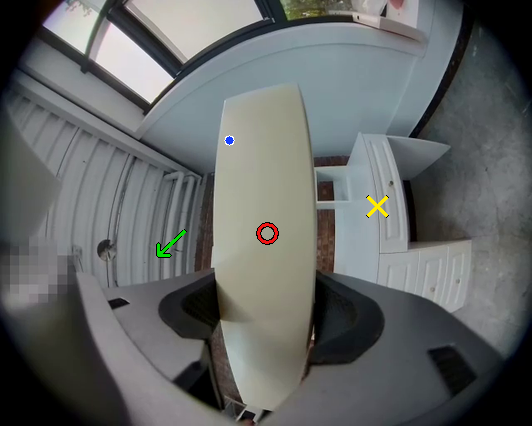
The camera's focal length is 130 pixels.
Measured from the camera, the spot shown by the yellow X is 0.5 metres away.
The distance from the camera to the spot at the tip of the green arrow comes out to 1.3 metres.
